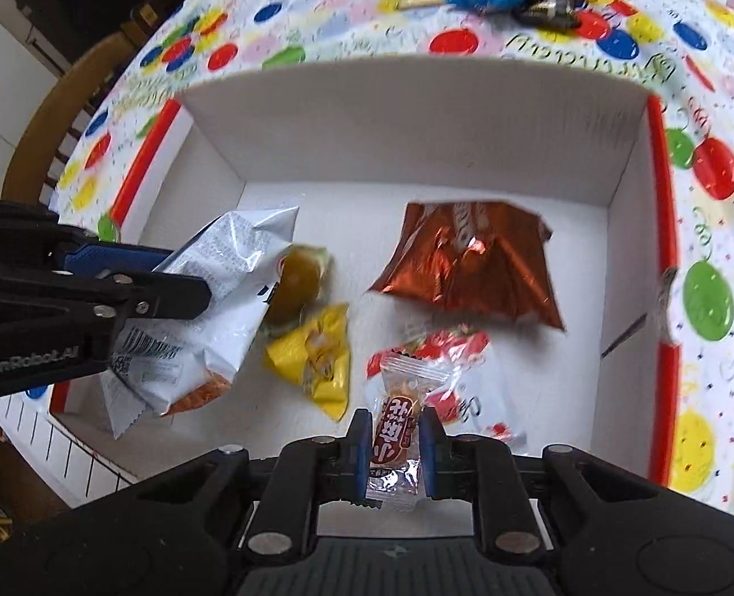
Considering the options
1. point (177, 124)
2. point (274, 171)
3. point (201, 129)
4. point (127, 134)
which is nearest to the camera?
point (177, 124)

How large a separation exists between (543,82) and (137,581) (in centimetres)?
22.2

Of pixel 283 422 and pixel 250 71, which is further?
pixel 283 422

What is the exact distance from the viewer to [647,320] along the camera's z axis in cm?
13.7

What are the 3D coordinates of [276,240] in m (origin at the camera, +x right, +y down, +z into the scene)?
(-0.041, -0.026, 0.190)

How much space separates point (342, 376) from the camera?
0.779 feet

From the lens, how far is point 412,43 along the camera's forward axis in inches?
13.21

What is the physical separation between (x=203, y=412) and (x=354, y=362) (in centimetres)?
11.3

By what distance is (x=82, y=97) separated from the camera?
0.578m

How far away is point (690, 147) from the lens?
9.11 inches

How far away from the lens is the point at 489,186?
0.846 ft

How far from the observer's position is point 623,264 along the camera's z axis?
18.5 centimetres

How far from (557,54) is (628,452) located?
1.052 ft

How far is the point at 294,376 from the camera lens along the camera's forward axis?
0.732ft

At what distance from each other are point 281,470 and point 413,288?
130mm

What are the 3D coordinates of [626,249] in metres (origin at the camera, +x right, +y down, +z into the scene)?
(0.131, -0.026, 0.184)

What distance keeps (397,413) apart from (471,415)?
0.227 feet

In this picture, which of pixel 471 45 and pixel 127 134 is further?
pixel 127 134

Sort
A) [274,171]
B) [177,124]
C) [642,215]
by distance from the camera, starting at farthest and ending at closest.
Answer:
[274,171] > [177,124] > [642,215]

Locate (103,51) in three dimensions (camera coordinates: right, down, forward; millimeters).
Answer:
(-495, -462, 570)

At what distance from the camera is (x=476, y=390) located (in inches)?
7.74

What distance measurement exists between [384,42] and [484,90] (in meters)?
0.213

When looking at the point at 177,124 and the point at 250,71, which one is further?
the point at 177,124
